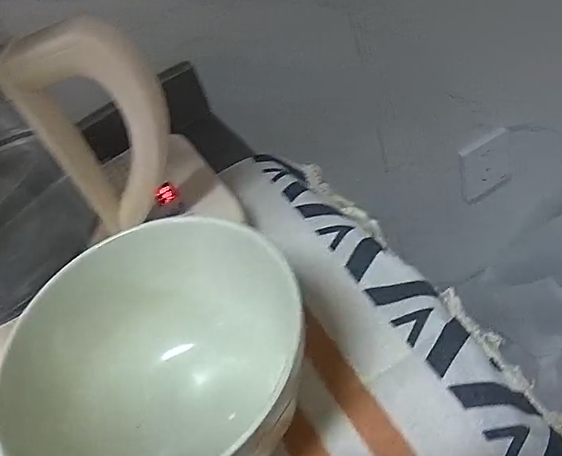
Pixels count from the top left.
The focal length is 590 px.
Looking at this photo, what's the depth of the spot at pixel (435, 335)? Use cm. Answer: The spot at pixel (435, 335) has a depth from the camera of 29 cm.
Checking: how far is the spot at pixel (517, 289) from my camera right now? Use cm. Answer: Along the camera's viewing axis, the spot at pixel (517, 289) is 81 cm out.
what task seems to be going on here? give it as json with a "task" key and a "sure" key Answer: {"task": "possibly handling or moving a bowl, but it's not clear from one photo", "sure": false}
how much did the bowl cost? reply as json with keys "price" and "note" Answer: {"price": null, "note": "can't tell the price from a photo"}
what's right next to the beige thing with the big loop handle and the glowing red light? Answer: a pale green bowl
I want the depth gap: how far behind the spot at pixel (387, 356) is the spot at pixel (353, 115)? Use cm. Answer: Subtracting the depth of the spot at pixel (387, 356) from that of the spot at pixel (353, 115) gives 34 cm.
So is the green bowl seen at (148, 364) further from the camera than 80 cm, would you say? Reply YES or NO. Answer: NO.
